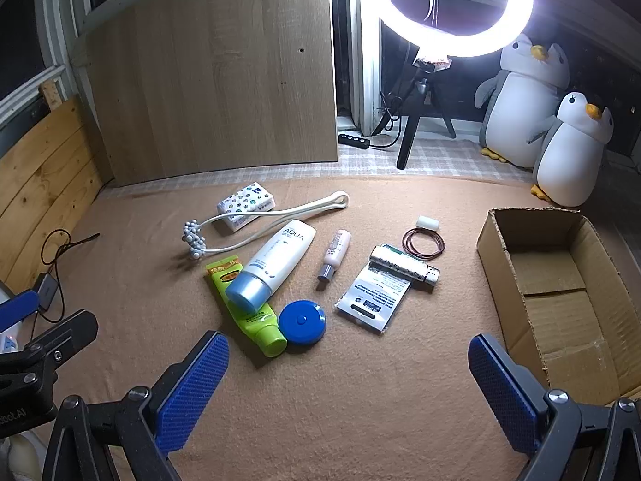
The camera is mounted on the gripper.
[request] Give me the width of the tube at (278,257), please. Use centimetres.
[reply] 4.5 cm
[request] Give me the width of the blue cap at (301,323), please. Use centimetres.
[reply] 5.0 cm
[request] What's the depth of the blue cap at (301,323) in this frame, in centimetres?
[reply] 28.2 cm
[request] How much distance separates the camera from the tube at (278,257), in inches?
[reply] 12.6 in
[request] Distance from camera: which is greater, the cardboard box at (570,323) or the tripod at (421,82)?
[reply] the tripod
